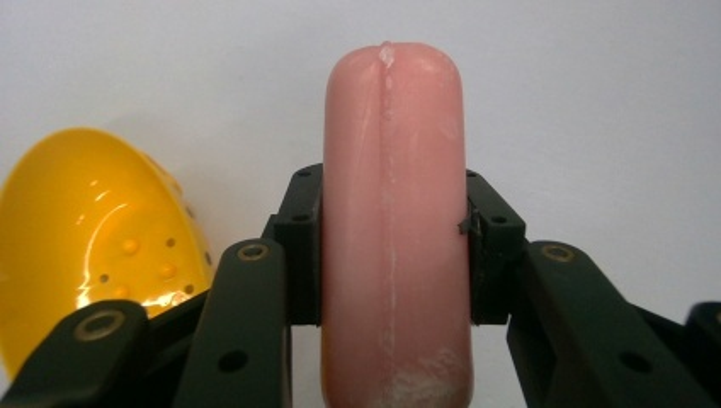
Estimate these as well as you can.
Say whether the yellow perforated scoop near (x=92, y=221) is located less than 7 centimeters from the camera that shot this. No.
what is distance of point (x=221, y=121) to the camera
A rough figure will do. It's roughly 21 centimeters from the lens.
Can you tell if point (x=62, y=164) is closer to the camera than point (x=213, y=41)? Yes.
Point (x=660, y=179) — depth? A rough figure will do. 22 centimeters or so.
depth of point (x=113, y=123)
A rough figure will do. I'd say 21 centimeters.
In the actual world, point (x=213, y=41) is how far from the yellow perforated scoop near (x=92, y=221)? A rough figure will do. 13 centimeters or so.
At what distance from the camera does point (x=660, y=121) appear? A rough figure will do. The camera is 23 centimeters from point (x=660, y=121).
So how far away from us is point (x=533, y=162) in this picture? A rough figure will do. The depth is 22 centimeters.
